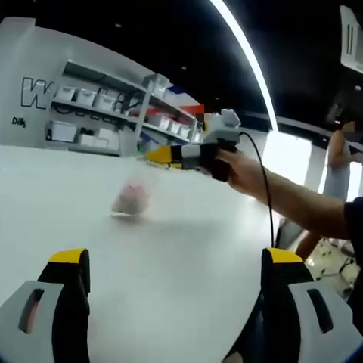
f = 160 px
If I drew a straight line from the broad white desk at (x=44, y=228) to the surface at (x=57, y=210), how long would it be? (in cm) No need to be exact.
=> about 7 centimeters
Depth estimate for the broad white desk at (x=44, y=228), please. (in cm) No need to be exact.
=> about 17 centimeters
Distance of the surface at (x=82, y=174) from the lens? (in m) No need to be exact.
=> about 0.51 meters
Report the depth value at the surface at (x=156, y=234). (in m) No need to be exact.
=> about 0.28 meters
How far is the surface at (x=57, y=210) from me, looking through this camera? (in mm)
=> about 234 millimeters
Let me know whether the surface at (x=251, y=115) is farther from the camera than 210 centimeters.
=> yes
